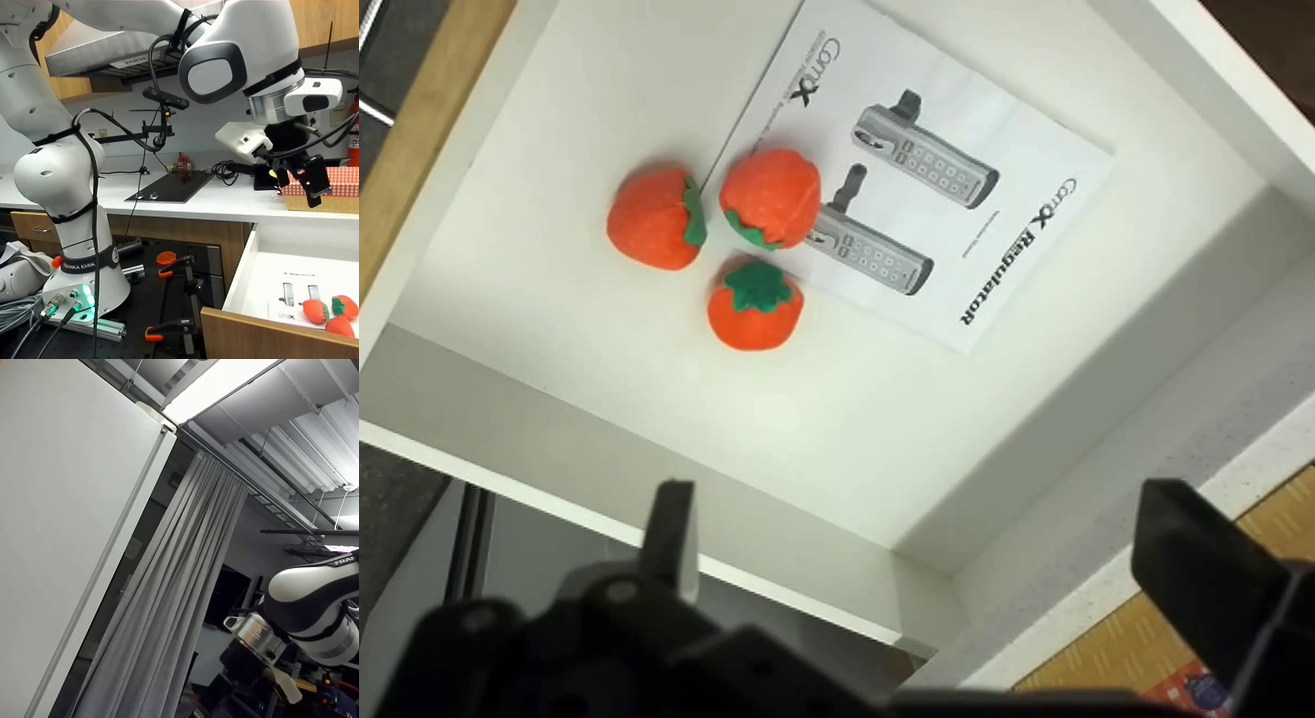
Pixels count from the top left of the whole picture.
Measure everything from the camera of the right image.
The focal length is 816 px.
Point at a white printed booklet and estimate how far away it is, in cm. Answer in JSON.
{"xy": [997, 212], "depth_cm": 48.8}
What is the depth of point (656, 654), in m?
0.099
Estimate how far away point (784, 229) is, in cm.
43.2
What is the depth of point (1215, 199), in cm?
50.3
